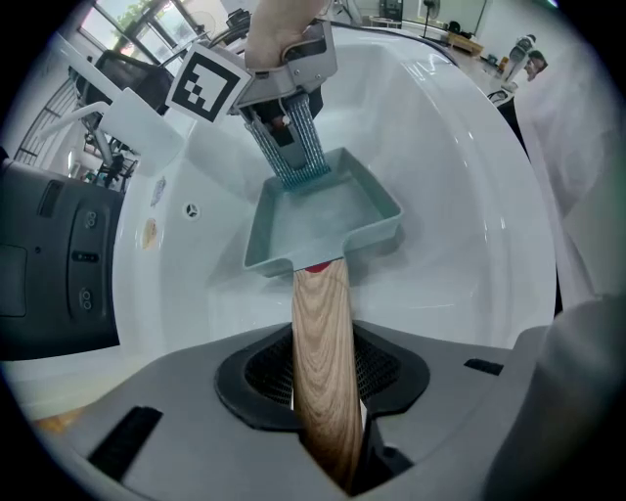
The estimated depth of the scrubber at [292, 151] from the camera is 16.2 centimetres.
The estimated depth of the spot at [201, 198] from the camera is 16.9 centimetres.
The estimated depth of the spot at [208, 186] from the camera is 18.0 centimetres.
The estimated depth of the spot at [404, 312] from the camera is 11.3 centimetres.
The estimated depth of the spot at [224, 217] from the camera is 21.0 centimetres.
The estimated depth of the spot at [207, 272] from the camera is 17.4 centimetres.
